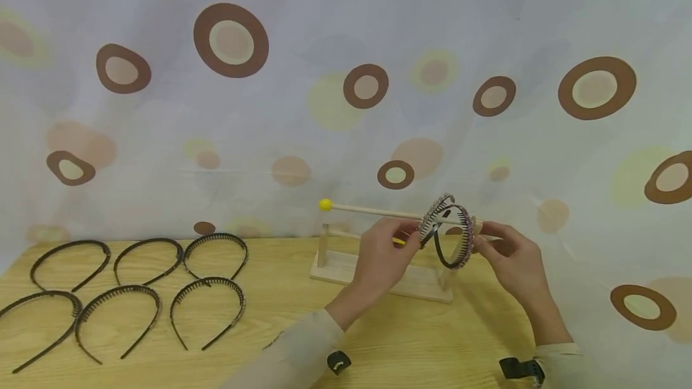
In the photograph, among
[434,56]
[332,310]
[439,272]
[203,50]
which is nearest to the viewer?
[332,310]

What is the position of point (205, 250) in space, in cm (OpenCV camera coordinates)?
(-29.1, 12.9, 64.0)

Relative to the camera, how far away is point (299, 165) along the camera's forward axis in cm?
59.1

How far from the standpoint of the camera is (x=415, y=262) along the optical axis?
25.76 inches

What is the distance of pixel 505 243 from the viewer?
504 mm

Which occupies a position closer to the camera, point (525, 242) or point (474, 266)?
point (525, 242)

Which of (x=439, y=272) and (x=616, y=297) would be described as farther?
(x=439, y=272)

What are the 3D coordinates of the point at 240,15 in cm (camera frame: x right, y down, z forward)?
(-14.4, -27.0, 43.7)

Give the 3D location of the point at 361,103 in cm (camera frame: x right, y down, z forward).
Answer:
(2.5, -16.5, 52.5)

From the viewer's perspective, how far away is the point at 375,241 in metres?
0.43

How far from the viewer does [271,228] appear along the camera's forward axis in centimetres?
68.8

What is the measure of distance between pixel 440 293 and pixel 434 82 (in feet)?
1.38

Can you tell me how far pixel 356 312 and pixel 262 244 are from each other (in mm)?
341

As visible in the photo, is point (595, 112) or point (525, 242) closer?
point (525, 242)

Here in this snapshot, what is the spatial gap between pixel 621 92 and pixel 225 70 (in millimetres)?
590

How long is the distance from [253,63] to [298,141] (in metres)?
0.15

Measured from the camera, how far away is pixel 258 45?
45.9 centimetres

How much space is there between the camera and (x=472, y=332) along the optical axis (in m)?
0.54

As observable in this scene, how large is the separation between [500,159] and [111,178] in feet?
2.43

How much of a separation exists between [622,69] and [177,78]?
0.65 meters

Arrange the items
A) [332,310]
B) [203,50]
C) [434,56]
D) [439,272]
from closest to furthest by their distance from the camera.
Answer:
[332,310], [203,50], [434,56], [439,272]

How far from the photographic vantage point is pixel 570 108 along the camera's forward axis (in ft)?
1.79

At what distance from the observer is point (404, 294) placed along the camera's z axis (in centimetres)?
58.7
